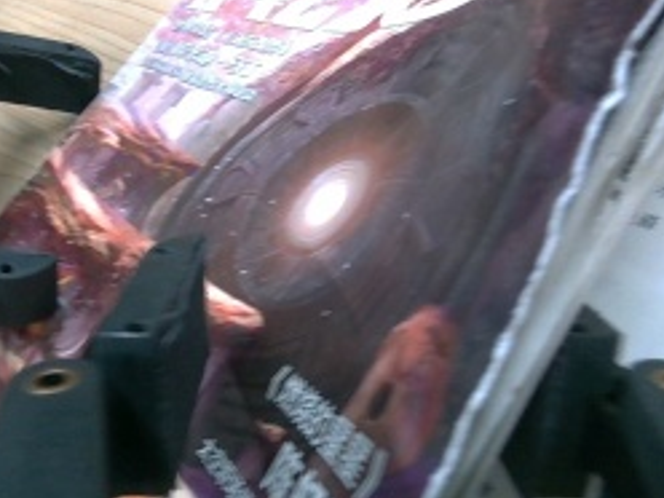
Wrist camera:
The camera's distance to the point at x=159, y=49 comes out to 19.1 centimeters.
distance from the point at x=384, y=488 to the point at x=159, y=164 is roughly 11.0 centimeters
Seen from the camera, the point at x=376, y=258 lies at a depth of 9.4 centimeters.
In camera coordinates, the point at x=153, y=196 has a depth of 15.4 centimeters.
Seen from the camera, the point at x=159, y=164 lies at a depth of 16.0 centimeters.
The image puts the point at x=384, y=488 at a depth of 8.6 centimeters.
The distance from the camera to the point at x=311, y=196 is 12.8 centimeters.
